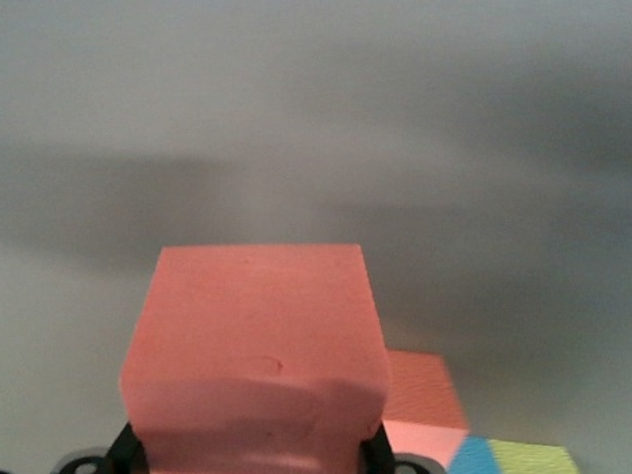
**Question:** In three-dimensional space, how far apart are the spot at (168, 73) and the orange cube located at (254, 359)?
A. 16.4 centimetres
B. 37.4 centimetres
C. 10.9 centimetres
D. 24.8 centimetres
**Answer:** A

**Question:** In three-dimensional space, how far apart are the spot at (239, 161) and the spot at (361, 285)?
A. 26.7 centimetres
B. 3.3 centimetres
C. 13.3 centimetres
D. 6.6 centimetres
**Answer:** C

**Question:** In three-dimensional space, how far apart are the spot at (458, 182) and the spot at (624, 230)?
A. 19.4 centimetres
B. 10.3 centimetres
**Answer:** B

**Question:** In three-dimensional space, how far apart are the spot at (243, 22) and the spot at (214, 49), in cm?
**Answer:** 1.8 centimetres

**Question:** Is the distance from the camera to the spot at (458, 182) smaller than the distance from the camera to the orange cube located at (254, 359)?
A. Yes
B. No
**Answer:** B

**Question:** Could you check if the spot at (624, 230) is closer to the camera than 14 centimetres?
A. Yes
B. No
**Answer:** B

